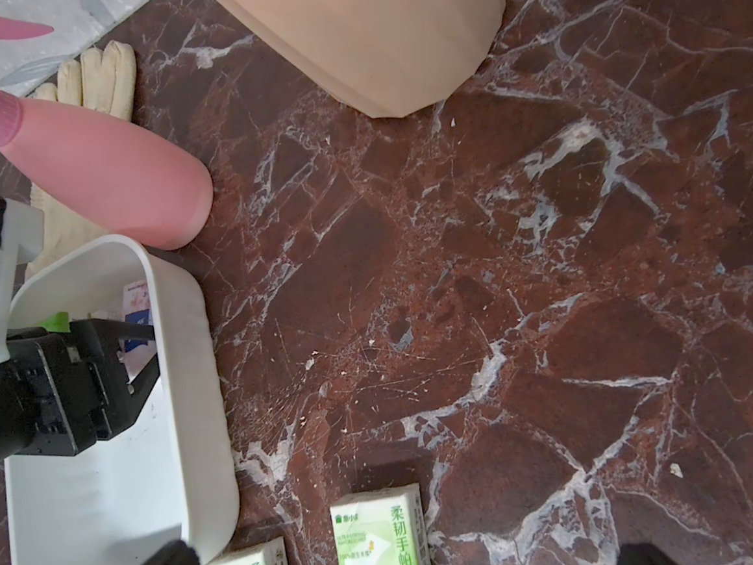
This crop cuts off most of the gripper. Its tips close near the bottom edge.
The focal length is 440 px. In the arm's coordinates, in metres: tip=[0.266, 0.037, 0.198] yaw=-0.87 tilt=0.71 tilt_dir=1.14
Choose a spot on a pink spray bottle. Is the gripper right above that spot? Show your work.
Pink spray bottle: at (100, 166)
Spot straight below the gripper: (515, 448)
Gap right in the image: about -0.265 m
Gap up in the image: about 0.175 m
Image right, in the arm's axes = (cos(yaw), sin(yaw)) = (cos(-0.87), sin(-0.87)) = (0.645, -0.764)
Image up, in the arm's axes = (-sin(yaw), cos(yaw)) = (0.764, 0.645)
Move = gap right * image right + gap up * image up = -0.265 * (0.645, -0.764) + 0.175 * (0.764, 0.645) = (-0.037, 0.315) m
Target = tip + move = (0.266, 0.037) + (-0.037, 0.315) = (0.229, 0.352) m
Distance to move = sqrt((-0.037)^2 + 0.315^2) = 0.317 m
Lined up (within 0.02 m)? 0.317 >= 0.02, so no
